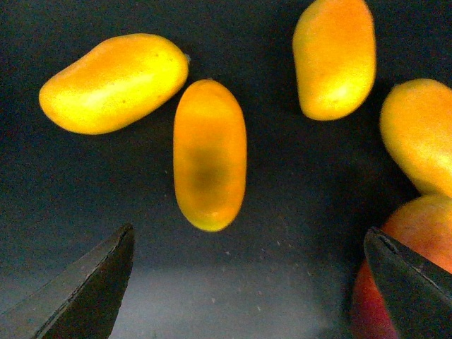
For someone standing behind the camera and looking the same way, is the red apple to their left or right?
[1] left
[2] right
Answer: [2]
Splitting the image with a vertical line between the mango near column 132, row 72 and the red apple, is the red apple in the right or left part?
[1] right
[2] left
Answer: [1]
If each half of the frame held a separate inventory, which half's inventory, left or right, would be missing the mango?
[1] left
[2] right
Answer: [2]
